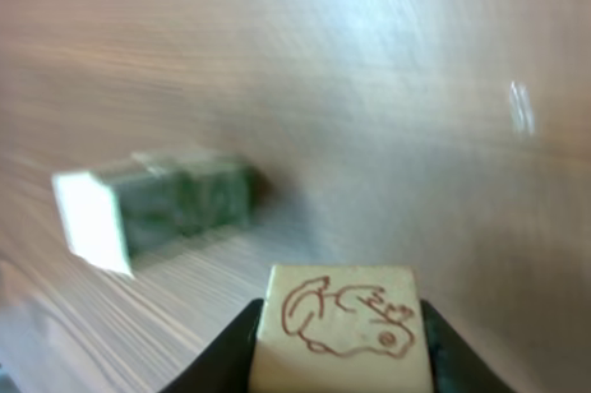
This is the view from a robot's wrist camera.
Find the depth of the animal-marked cube at column 340, row 319. [centimetres] Number only. Answer: 7.7
